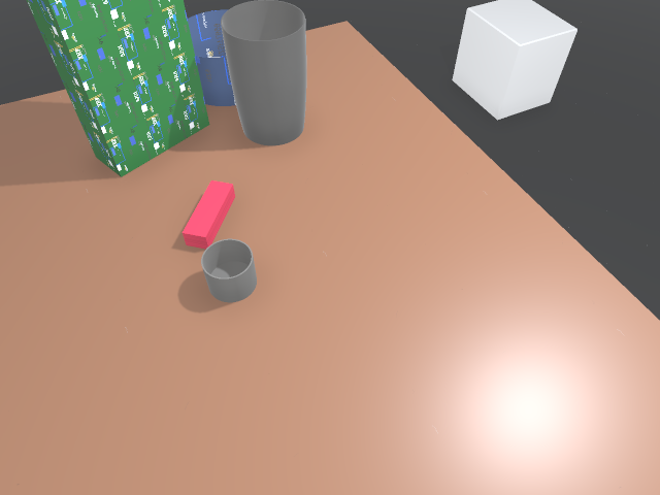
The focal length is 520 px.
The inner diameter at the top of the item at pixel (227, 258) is 4.7 centimetres.
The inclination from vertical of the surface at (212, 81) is 0°.
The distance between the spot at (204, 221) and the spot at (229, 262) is 5.6 centimetres.
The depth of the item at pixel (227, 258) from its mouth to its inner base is 3.4 centimetres.
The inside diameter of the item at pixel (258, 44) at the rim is 9.4 centimetres.
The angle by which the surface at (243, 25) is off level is 90°.
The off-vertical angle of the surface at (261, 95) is 2°.
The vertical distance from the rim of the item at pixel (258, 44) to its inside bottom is 14.6 centimetres.
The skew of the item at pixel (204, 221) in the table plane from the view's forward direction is 13°.
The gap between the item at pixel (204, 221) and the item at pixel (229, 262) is 2.9 centimetres.
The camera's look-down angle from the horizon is 50°.
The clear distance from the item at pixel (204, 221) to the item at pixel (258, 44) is 9.6 centimetres.
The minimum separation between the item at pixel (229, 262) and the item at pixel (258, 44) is 19.1 centimetres.
